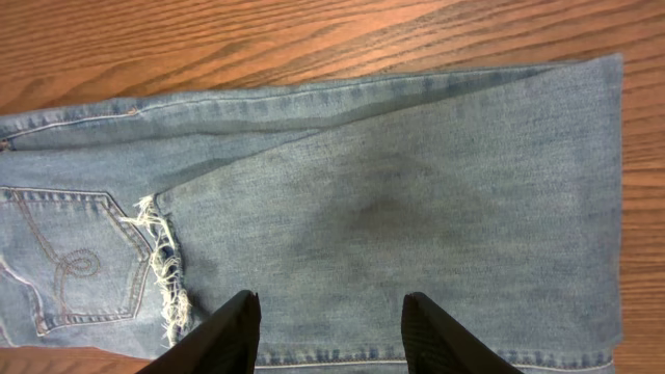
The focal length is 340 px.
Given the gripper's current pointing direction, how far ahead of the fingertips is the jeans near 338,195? 14.4 cm.
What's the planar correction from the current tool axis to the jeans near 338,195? 0.5 cm right, 3.5 cm down.
